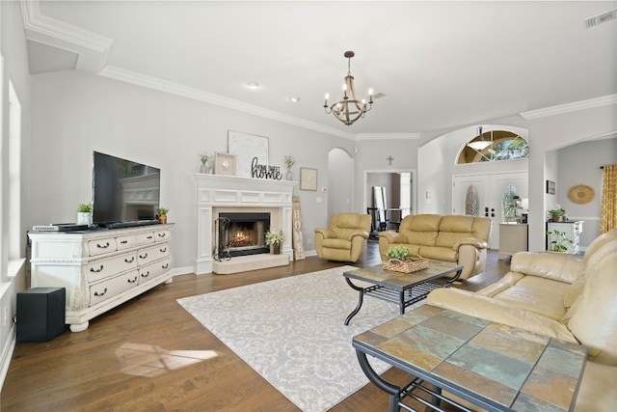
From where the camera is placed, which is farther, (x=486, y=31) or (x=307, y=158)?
(x=307, y=158)

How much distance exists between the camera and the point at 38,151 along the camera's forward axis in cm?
340

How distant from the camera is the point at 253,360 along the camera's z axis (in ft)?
6.99

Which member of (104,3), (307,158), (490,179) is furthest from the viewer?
(490,179)

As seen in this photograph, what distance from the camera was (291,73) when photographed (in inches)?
159

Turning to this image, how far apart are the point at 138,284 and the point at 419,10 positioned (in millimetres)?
4071

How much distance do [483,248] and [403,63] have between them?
2833 millimetres

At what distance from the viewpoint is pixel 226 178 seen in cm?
490

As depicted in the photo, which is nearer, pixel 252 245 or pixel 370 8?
pixel 370 8

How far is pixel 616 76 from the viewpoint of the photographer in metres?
4.07

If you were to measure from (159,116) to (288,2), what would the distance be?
2.79 m

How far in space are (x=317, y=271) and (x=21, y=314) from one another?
3.60 metres

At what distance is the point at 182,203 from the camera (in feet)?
15.3

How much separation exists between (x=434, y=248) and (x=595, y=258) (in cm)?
306

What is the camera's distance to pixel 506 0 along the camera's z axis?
8.44ft

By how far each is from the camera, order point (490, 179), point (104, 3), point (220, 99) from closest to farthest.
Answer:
point (104, 3), point (220, 99), point (490, 179)

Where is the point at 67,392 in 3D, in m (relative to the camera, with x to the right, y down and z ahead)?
(-1.45, 1.12, 1.76)

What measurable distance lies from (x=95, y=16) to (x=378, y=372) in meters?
3.98

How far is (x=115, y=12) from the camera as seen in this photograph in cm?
276

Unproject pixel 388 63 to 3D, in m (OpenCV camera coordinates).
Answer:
(1.02, -1.81, 3.72)

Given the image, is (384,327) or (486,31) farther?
(486,31)

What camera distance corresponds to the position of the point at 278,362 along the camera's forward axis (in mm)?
2105

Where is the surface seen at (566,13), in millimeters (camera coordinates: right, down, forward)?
(2436, -1812, 2766)
